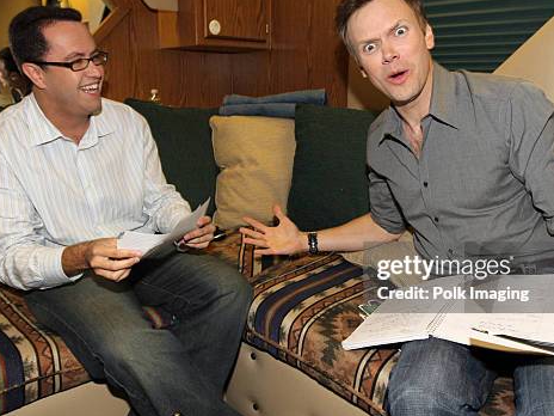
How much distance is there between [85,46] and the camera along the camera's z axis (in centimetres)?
146

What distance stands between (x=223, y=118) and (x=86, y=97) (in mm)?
703

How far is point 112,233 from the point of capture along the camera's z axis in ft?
5.18

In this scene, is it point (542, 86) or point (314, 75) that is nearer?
point (542, 86)

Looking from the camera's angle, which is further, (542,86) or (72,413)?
(542,86)

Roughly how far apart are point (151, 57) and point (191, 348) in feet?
5.35

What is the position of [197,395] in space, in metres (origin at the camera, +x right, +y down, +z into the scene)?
(-0.20, 0.48, 1.28)

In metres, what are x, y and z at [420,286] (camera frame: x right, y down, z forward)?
(0.37, 0.20, 1.26)

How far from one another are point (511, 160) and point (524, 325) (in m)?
0.40

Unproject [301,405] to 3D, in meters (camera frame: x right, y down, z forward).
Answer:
(0.07, 0.56, 1.41)

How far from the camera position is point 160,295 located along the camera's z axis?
1551mm

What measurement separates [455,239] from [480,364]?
0.32 metres

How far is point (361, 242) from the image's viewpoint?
5.19 ft

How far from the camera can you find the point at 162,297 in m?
1.55

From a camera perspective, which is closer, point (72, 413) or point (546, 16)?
point (72, 413)

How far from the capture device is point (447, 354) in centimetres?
104

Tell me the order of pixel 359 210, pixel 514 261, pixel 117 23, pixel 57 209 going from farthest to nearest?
pixel 117 23 > pixel 359 210 > pixel 57 209 > pixel 514 261

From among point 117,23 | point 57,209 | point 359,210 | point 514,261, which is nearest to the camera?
point 514,261

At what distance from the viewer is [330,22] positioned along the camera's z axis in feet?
8.28

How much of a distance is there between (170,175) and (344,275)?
85 cm

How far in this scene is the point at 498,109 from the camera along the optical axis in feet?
3.78

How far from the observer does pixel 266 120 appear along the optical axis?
203 centimetres

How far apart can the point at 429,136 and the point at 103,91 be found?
1.73m
